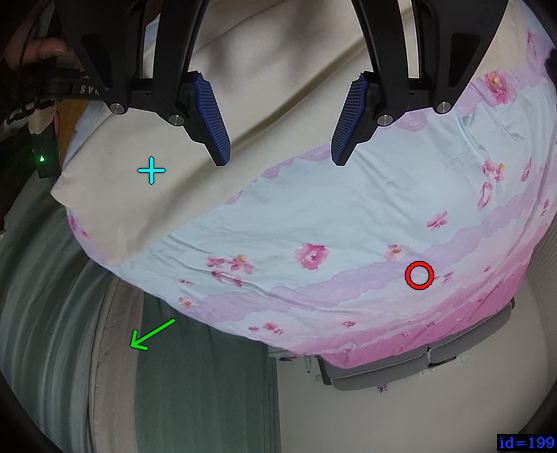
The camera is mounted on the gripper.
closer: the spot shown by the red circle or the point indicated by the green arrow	The spot shown by the red circle
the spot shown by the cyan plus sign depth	261 millimeters
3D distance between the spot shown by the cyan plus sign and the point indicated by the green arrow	1190 millimeters
